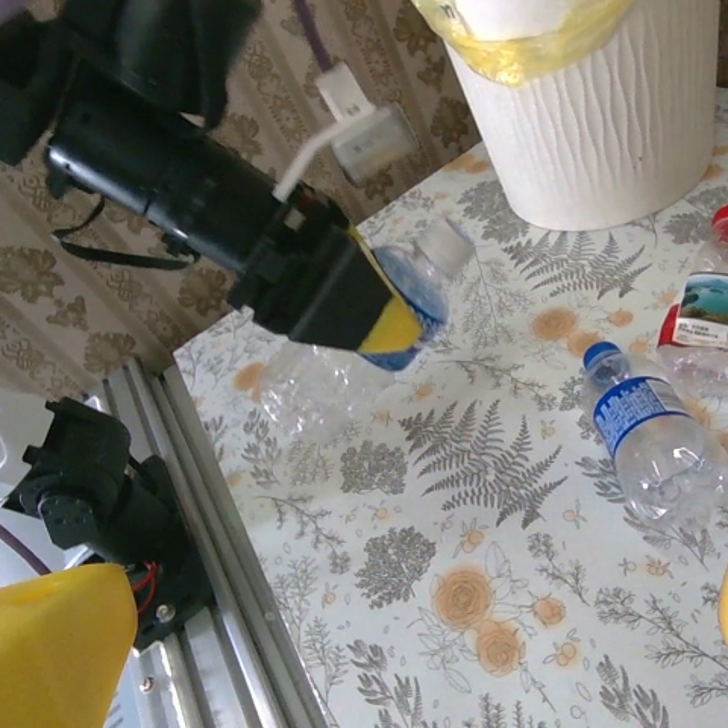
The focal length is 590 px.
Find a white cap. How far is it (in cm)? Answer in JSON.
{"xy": [443, 243], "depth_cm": 33.4}
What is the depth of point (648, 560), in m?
0.364
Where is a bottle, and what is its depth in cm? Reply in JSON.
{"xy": [677, 476], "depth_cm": 33.0}
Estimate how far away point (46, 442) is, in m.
0.418
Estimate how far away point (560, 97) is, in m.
0.489
